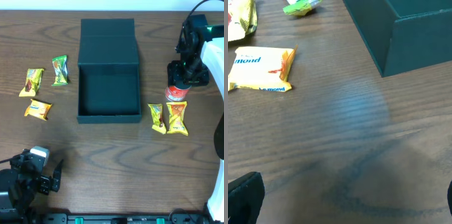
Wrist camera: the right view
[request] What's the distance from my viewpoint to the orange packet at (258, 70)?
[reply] It's 22.2 cm away.
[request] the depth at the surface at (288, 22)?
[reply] That's 30.2 cm.
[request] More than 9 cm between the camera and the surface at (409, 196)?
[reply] yep
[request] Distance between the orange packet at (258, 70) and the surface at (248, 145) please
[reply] 7.9 cm
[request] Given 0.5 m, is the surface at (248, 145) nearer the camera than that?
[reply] yep
